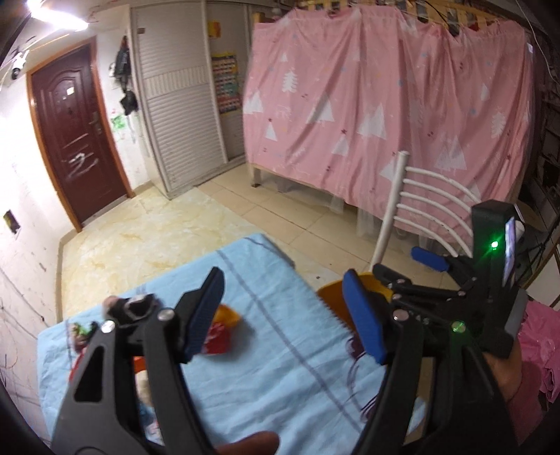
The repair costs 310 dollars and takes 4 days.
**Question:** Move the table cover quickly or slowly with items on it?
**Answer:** Slowly

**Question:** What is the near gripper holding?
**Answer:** Nothing, its jaws are open

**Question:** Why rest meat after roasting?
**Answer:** Resting helps the meat keep its juices when it is cut.

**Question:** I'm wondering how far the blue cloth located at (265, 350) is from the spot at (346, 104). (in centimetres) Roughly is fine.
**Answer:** Estimated: 132 centimetres.

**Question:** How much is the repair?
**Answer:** The repair costs 310 dollars.

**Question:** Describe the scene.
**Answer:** A table with a light blue cover stands in a tiled room, with several small colorful items on its left side. A pink curtain with pale tree shapes hangs at the back, and a dark reddish-brown door is on the left. Another black handheld device with blue tips is visible on the right.

